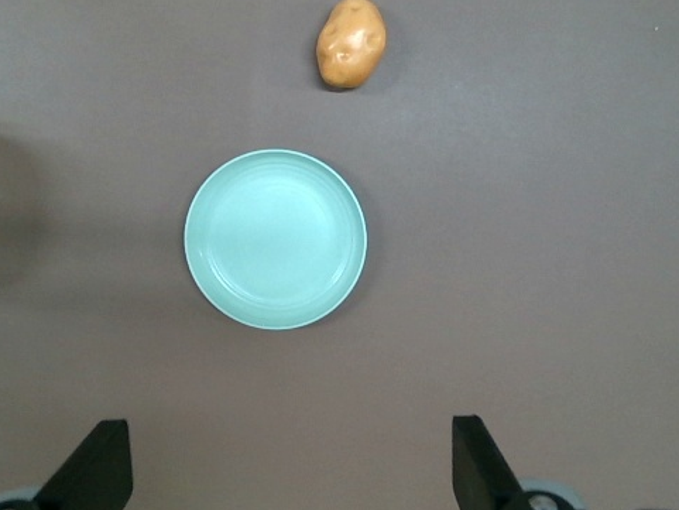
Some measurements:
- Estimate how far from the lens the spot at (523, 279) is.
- 629 mm from the camera.
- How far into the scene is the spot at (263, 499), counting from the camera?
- I'd say 668 mm.
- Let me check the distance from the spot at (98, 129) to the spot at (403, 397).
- They're about 463 mm apart.
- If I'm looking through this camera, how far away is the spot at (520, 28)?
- I'd say 581 mm.
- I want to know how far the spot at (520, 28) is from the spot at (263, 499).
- I'd say 619 mm.
